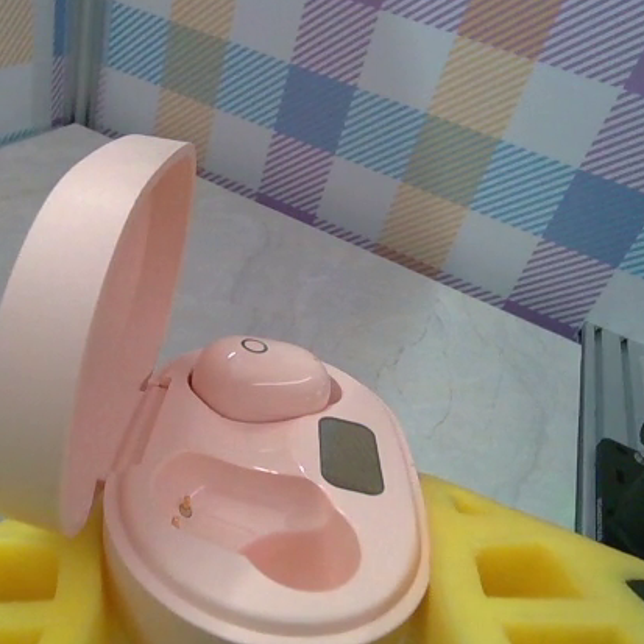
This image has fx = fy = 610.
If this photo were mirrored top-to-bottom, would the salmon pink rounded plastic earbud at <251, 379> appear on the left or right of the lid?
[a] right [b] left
a

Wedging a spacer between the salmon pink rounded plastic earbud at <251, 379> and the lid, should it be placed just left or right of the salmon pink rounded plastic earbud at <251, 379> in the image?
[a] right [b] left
b

